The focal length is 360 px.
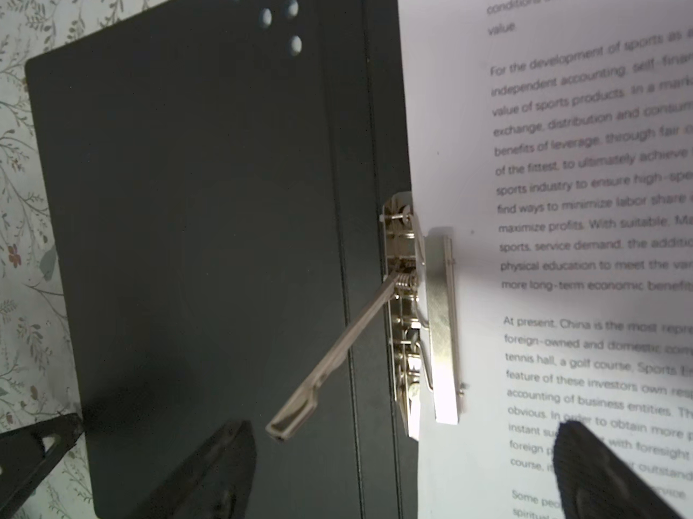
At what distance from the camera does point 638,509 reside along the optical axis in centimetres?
5.9

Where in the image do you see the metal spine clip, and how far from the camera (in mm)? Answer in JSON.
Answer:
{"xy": [429, 313], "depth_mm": 146}

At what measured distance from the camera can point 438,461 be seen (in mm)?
156

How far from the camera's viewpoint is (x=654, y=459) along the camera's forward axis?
0.364 feet

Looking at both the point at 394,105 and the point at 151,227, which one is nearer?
the point at 394,105

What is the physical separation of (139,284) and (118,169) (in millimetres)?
66

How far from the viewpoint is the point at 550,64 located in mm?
110

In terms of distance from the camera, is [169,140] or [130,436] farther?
[130,436]

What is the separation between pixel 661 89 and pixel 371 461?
18.0cm

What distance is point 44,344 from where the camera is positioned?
322mm

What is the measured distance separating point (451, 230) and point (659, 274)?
71 millimetres

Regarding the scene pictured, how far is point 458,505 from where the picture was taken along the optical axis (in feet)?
0.505

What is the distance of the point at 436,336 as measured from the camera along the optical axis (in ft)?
0.478

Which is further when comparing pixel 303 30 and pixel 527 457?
pixel 303 30

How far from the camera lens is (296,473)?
20.0 cm

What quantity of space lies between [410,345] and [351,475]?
0.236ft

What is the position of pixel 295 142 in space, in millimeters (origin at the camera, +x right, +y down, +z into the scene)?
(-22, -51, 169)

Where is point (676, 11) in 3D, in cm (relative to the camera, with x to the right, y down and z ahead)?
(10.0, -7.1, 9.0)
